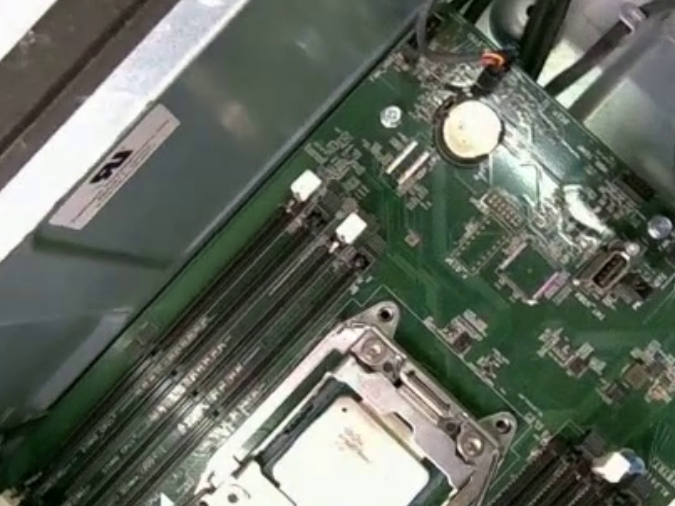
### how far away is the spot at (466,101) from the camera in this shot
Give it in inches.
9.2 in

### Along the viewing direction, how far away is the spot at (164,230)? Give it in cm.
18.6 cm

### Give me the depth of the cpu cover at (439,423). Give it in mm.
230 mm

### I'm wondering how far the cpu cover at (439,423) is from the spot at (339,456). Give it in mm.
37 mm

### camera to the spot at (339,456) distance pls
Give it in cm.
22.3 cm

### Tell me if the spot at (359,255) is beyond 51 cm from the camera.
No

